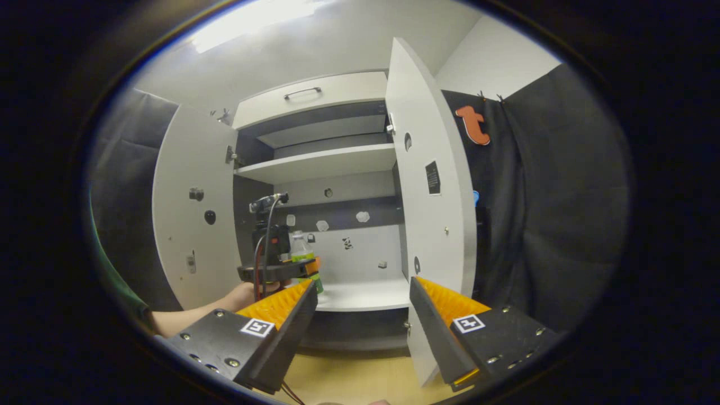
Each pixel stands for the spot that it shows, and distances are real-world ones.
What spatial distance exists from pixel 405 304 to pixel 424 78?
53.1 cm

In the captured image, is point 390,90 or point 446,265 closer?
point 446,265

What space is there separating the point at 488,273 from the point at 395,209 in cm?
69.1

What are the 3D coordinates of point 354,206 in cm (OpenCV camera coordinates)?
(-2.4, 0.0, 66.6)

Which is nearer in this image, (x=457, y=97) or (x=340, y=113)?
(x=340, y=113)

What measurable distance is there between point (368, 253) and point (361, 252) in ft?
0.09

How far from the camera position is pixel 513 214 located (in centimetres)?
70.6

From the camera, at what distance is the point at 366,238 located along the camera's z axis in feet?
2.18

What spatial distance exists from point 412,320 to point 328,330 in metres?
0.41

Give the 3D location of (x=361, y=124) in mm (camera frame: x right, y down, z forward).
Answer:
(5, -322, 558)

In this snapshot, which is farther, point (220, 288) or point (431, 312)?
point (220, 288)

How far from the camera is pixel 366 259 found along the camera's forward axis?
66.4 cm

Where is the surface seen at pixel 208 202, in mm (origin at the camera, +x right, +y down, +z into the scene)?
(-362, -13, 317)

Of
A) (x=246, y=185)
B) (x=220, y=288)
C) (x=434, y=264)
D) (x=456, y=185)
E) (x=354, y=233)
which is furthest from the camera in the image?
(x=354, y=233)

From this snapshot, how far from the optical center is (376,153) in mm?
443

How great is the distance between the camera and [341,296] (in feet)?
1.61

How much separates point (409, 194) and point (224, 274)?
490 mm

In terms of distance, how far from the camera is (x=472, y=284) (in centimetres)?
13.3

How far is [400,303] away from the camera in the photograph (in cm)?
41.0

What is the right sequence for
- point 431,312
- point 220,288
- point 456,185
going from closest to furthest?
point 431,312, point 456,185, point 220,288

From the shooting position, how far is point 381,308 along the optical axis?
16.14 inches

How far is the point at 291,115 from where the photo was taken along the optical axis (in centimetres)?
42.8

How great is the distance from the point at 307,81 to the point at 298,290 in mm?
606
